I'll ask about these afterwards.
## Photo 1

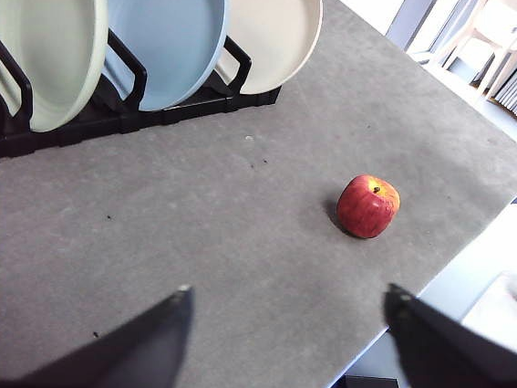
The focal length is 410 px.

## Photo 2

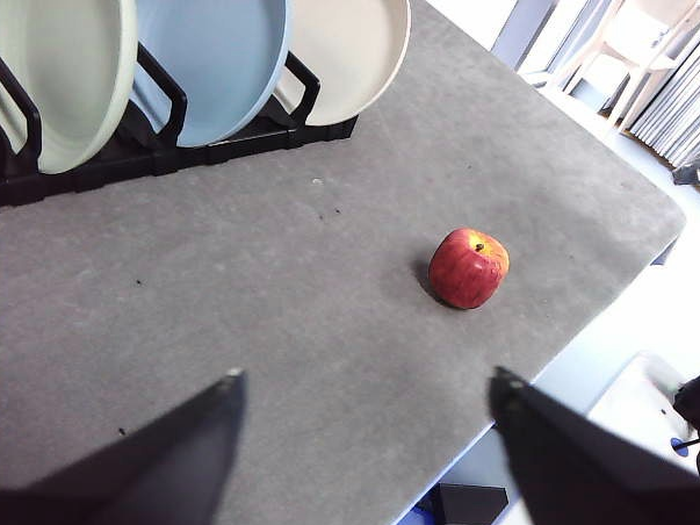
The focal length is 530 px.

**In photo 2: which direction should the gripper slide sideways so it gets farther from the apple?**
Left

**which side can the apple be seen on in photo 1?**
Right

